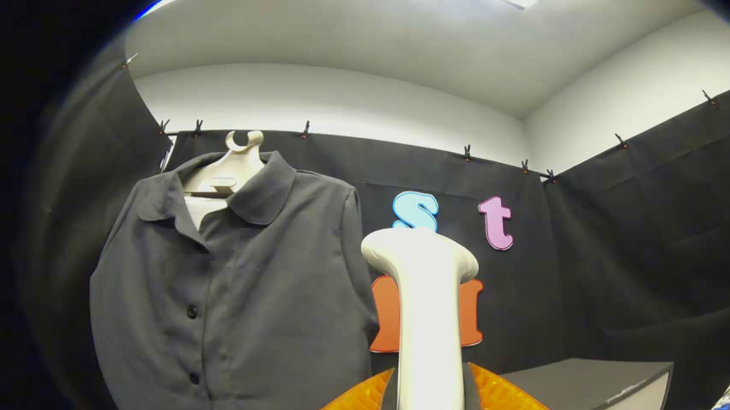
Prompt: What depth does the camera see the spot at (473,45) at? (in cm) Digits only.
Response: 186.0

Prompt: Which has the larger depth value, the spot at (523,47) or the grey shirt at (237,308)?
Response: spot at (523,47)

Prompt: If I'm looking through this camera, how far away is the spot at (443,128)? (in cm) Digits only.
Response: 218.1

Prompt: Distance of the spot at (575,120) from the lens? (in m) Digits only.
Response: 1.828

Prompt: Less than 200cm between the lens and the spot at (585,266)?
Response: yes

